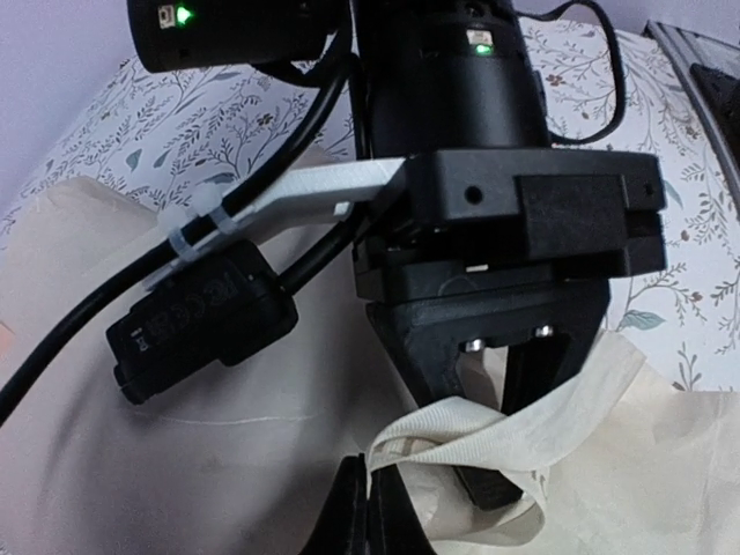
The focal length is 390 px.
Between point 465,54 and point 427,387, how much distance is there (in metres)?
0.082

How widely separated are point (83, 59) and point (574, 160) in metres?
0.622

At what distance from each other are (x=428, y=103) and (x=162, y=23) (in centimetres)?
7.4

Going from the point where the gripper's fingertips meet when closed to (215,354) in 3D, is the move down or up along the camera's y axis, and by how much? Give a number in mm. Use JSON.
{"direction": "up", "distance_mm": 33}

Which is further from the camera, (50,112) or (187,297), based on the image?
(50,112)

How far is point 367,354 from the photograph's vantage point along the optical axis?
0.153 metres

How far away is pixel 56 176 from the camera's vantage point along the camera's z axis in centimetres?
33.5

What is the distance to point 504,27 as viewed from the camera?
8.8cm

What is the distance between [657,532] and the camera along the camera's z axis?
0.102 meters

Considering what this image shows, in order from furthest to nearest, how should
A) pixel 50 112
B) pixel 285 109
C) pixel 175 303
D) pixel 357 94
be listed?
pixel 50 112 → pixel 285 109 → pixel 357 94 → pixel 175 303

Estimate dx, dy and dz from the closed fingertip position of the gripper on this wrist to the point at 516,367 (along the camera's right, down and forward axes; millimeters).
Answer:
(49, -21, 26)

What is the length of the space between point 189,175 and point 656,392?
1.094 feet

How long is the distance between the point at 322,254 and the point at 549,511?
0.400ft

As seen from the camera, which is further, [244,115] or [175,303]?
[244,115]

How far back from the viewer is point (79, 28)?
376 millimetres

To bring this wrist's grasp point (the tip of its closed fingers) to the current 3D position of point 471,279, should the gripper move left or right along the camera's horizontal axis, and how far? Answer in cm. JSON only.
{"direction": "right", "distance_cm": 2.3}

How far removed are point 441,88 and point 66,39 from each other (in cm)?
57.7

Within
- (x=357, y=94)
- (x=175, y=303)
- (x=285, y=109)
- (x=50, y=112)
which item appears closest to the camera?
(x=175, y=303)

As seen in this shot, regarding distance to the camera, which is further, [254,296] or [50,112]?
[50,112]

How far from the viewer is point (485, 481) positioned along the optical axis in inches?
4.22

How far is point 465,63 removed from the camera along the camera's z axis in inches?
3.36

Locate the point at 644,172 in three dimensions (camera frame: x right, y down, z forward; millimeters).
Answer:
(59, -21, 67)

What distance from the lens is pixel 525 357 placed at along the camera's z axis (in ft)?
0.379

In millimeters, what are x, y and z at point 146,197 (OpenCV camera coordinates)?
(-178, -60, 281)

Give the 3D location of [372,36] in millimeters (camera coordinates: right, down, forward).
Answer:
(2, -68, 100)

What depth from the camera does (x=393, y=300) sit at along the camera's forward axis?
0.087 m

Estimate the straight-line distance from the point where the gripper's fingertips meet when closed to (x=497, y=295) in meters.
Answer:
0.056
